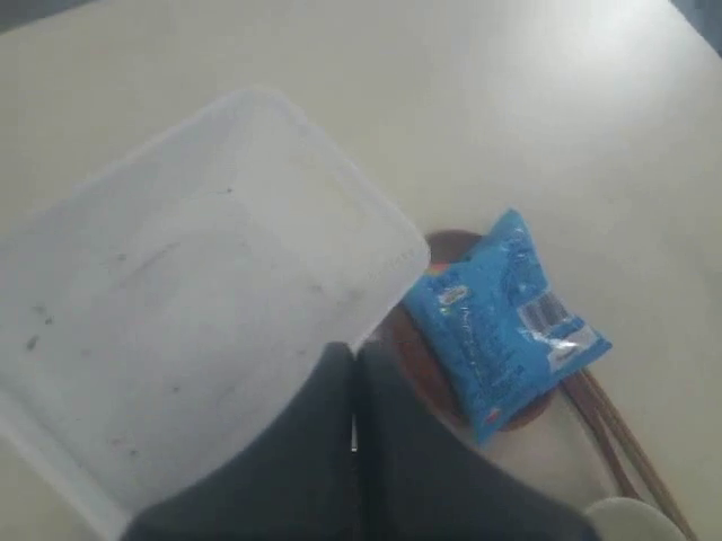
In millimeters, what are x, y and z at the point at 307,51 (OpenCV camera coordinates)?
(-44, -166, 476)

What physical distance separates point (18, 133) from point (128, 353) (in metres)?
0.166

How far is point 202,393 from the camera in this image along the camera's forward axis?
33.5 cm

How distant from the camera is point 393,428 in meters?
0.080

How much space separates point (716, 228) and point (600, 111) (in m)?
0.171

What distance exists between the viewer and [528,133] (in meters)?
0.532

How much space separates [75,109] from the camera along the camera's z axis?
1.269 ft

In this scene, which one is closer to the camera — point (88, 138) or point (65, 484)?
point (65, 484)

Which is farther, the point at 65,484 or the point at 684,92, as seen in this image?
the point at 684,92

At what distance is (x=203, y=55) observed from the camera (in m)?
0.436

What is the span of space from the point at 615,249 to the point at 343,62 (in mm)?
299

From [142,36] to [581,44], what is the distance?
1.494 feet

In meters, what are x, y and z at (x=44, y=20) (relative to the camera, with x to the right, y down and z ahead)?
(-0.229, -0.164, 0.407)

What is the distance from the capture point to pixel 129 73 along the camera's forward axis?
0.411m

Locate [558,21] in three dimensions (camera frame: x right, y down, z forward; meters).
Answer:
(0.220, -0.247, 0.617)

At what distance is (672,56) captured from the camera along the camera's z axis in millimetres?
676

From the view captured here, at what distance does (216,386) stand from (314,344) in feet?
0.226

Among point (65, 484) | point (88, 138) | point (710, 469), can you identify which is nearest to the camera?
point (65, 484)

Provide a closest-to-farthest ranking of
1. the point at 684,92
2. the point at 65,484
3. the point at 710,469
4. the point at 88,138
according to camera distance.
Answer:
the point at 65,484 < the point at 88,138 < the point at 710,469 < the point at 684,92

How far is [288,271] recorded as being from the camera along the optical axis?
388mm

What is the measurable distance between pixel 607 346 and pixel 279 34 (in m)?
0.358

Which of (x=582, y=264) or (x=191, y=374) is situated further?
(x=582, y=264)

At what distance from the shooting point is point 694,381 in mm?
486
